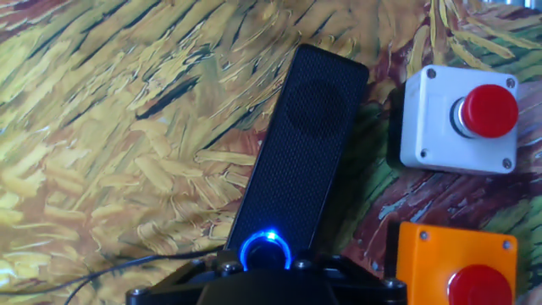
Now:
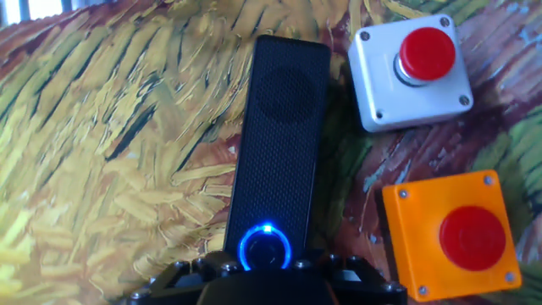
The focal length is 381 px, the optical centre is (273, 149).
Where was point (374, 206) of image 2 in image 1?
[385, 235]
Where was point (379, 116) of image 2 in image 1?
[423, 155]
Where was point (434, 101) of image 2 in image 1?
[479, 156]
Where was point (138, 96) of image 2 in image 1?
[184, 63]
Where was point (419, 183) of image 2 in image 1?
[441, 229]
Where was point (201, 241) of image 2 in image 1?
[209, 223]
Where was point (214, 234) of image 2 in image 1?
[222, 221]
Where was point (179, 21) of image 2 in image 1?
[245, 2]
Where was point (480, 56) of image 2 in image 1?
[525, 121]
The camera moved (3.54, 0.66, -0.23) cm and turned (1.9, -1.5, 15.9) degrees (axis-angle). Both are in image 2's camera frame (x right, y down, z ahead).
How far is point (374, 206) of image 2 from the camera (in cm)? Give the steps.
Match in image 1: (385, 235)
Lens distortion: small
Corrected for the turn = (385, 235) rotated by (-1.9, 1.5, -15.9) degrees = (418, 213)
Parallax in x = 418 - 374 = 44 px
Pixels from centre = 418 - 273 = 145 px
Depth = (focal length * move right - pixels from centre * move ahead) / parallax = (381 * 3.54 - 145 * (-0.23)) / 44 = (1348.74 - (-33.35)) / 44 = 1382.09 / 44 = 31.4 cm
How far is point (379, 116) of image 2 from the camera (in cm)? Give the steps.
Match in image 1: (423, 155)
Lens distortion: small
Corrected for the turn = (423, 155) rotated by (-1.9, 1.5, -15.9) degrees = (432, 124)
Parallax in x = 432 - 379 = 53 px
Pixels from centre = 432 - 273 = 159 px
Depth = (focal length * move right - pixels from centre * move ahead) / parallax = (381 * 3.54 - 159 * (-0.23)) / 53 = (1348.74 - (-36.57)) / 53 = 1385.31 / 53 = 26.1 cm
